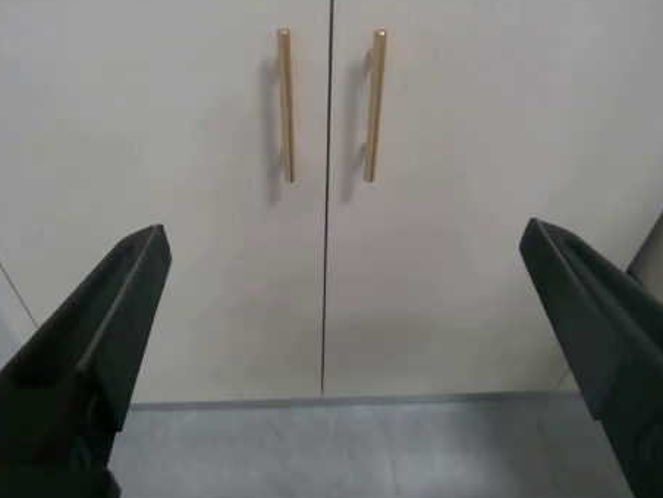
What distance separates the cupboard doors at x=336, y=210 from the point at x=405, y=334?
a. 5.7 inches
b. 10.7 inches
b
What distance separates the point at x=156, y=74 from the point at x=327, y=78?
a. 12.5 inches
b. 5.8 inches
b
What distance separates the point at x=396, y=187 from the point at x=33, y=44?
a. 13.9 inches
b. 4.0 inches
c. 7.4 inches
a
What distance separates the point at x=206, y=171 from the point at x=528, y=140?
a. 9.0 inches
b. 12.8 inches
b
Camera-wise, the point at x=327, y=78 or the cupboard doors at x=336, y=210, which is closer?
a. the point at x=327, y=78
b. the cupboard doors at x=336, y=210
a
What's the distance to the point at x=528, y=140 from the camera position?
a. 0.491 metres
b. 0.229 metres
a
